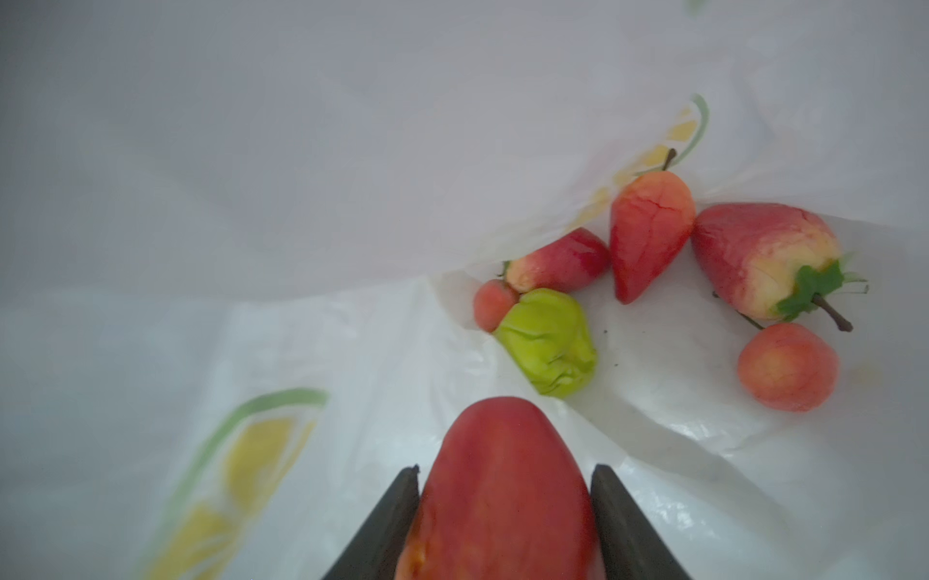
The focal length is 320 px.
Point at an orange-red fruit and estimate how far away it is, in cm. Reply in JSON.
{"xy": [788, 363], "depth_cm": 15.1}
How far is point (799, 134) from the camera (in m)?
0.202
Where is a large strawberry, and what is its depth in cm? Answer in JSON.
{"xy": [766, 248], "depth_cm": 15.8}
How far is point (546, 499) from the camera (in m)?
0.084
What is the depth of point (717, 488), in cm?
17.1
